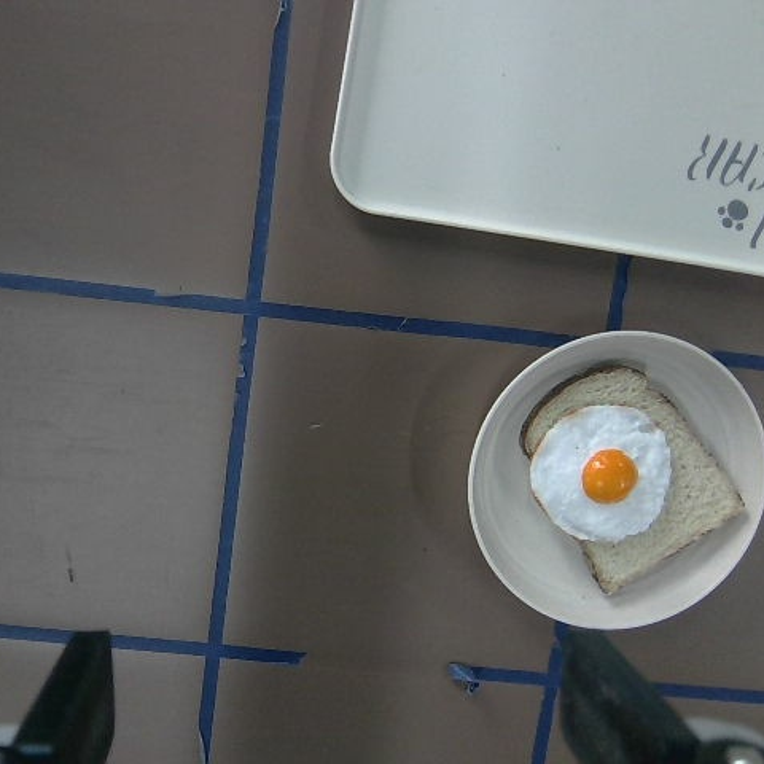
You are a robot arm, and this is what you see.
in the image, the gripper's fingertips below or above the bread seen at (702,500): Below.
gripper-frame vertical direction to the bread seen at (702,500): Down.
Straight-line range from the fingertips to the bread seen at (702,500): 16.7 inches.
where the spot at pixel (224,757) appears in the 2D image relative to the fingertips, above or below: Below.
